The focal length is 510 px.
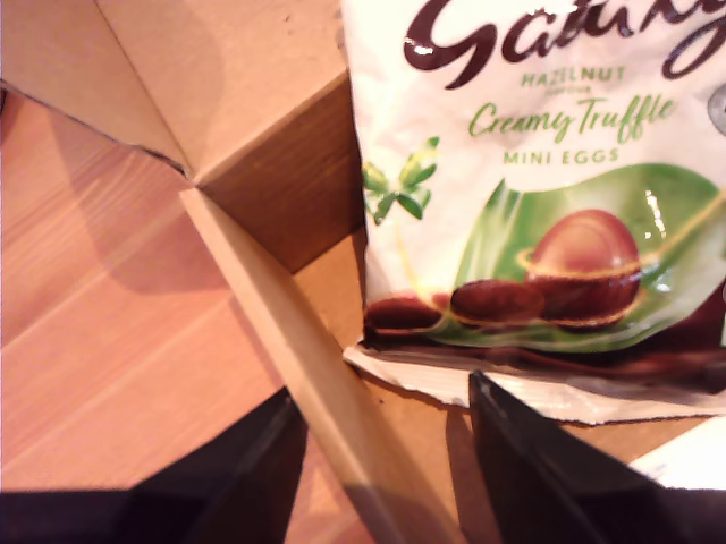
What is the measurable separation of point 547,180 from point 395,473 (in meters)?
0.078

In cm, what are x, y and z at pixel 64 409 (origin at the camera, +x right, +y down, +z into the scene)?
(-12.0, 5.1, 20.1)

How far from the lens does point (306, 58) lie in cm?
14.4

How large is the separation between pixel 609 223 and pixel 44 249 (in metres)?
0.232

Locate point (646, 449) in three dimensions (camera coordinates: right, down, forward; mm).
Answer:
(75, 47, 141)

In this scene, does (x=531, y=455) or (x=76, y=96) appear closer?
(x=531, y=455)

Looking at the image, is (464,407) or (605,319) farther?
(464,407)

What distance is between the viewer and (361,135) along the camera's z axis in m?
0.130

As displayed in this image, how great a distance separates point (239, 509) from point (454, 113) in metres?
0.094

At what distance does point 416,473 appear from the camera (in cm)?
14.7

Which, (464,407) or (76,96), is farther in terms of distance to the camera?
(464,407)

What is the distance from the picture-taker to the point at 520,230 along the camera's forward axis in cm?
12.5

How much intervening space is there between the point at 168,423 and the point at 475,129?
0.146m

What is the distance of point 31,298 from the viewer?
226 mm

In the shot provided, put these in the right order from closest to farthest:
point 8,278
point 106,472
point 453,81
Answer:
1. point 453,81
2. point 106,472
3. point 8,278

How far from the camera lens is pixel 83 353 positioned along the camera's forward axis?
0.208 meters

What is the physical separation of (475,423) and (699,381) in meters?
0.059

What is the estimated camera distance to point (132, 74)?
0.533 ft

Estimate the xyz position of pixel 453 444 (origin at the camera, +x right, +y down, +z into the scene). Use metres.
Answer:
(0.025, 0.051, 0.156)

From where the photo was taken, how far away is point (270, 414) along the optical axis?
107 millimetres

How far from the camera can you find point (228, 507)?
8.2cm

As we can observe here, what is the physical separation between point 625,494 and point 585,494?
1.1cm

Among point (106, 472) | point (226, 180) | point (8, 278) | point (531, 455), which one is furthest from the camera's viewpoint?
point (8, 278)
